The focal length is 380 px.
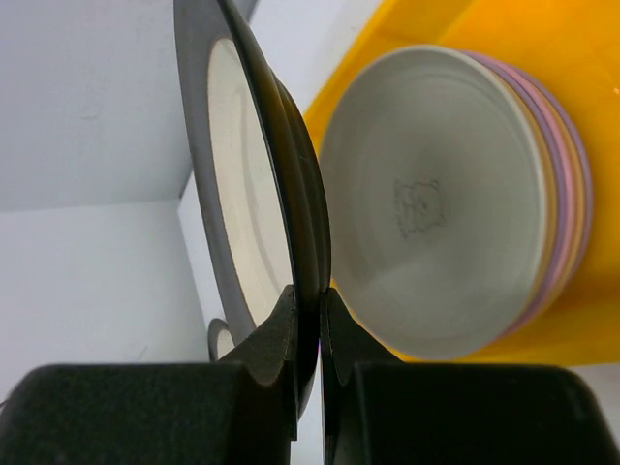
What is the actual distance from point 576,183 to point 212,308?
0.840 metres

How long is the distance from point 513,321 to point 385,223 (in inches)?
4.63

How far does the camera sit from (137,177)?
37.49 inches

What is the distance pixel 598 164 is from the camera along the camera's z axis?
210mm

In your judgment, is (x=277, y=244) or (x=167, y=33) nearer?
(x=277, y=244)

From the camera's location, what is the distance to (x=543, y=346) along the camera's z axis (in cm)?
19.4

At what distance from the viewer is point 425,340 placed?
24.3 centimetres

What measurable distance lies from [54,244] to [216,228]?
0.884 meters

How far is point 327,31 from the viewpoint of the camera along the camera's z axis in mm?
396

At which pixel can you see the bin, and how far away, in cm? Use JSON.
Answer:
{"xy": [573, 320], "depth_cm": 22.2}

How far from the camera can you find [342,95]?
0.259 m

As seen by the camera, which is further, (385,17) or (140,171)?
(140,171)

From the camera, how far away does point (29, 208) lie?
928 millimetres

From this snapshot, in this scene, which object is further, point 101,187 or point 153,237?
point 153,237

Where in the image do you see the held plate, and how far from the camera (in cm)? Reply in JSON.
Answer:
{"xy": [242, 185], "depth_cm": 24.8}

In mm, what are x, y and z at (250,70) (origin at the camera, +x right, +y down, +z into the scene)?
(-19, -49, 111)

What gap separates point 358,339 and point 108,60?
2.296 ft

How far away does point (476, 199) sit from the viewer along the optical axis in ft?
0.726

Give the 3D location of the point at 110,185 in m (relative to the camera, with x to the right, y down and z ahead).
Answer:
(-0.518, -0.130, 0.950)
